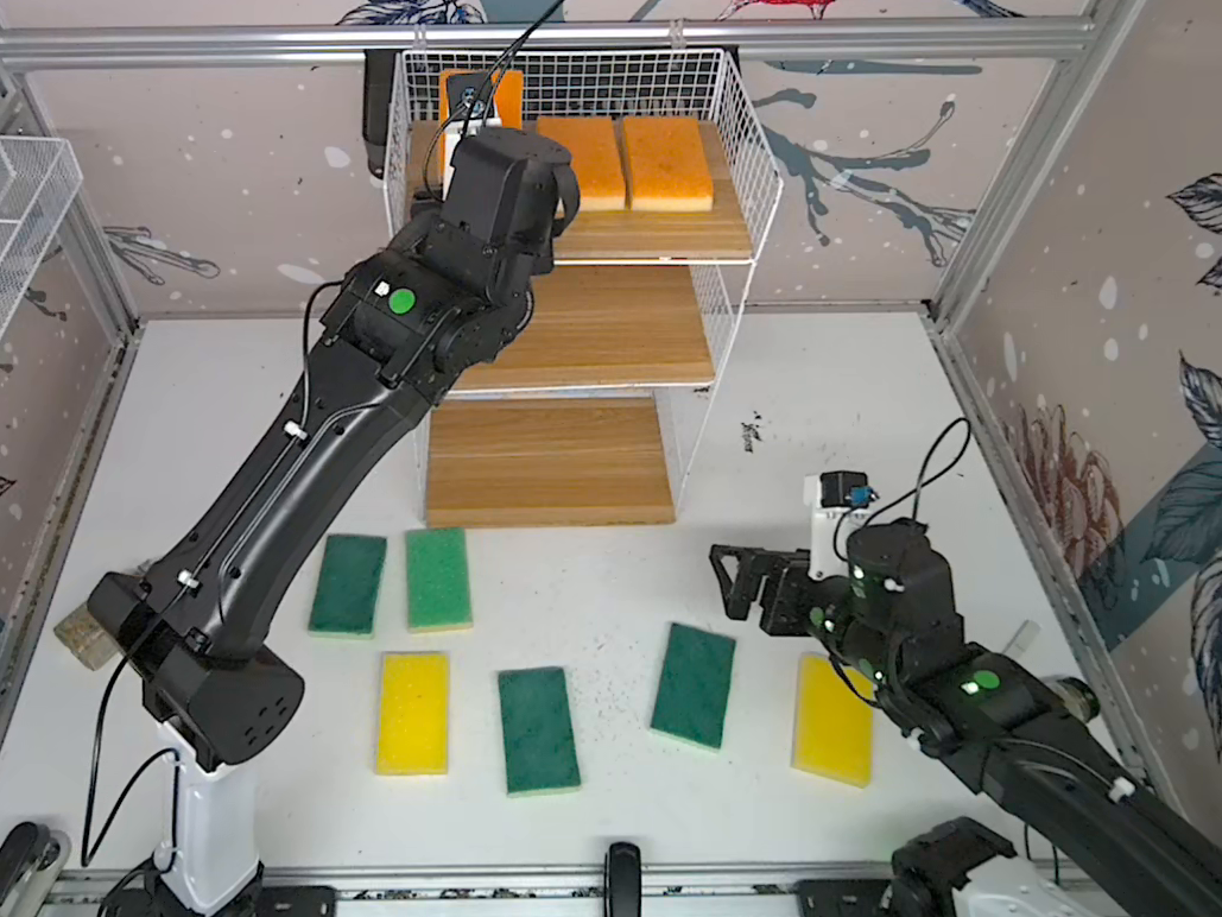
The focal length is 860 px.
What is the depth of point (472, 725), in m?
0.867
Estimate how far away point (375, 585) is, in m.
0.953
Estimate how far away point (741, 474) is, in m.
1.069
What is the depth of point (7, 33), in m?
0.942
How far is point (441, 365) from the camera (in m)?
0.488
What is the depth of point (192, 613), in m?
0.460
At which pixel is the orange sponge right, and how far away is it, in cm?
(668, 168), 74.5 cm
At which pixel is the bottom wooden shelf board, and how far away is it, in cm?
(492, 463), 105.9 cm
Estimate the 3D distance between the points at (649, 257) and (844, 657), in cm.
35.3
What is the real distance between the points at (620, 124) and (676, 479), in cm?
43.9
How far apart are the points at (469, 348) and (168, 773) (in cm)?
34.6
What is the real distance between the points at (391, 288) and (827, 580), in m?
0.465
